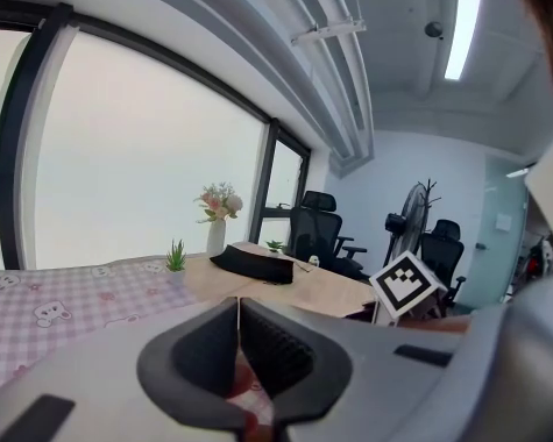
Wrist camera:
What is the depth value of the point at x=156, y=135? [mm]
756 mm
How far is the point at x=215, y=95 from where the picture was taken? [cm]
102.3 cm
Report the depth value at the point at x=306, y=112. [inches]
59.0 in
